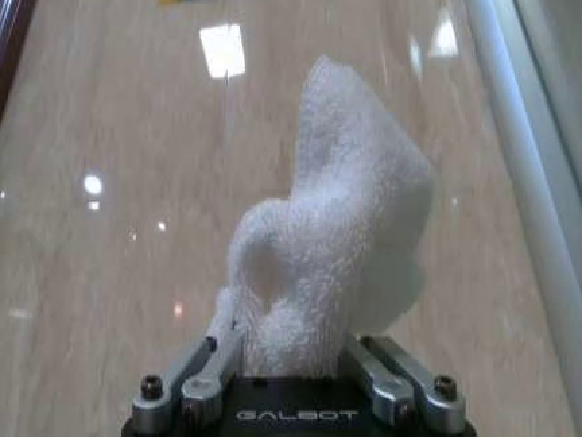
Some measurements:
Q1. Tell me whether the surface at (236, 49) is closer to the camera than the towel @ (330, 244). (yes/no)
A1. No

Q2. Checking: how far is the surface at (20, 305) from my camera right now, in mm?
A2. 366mm

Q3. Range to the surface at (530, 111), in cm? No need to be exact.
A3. 38cm

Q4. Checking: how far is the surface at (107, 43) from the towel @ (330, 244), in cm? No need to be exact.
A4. 42cm

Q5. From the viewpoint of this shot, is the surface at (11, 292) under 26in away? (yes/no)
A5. Yes

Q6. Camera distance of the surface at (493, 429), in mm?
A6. 320mm

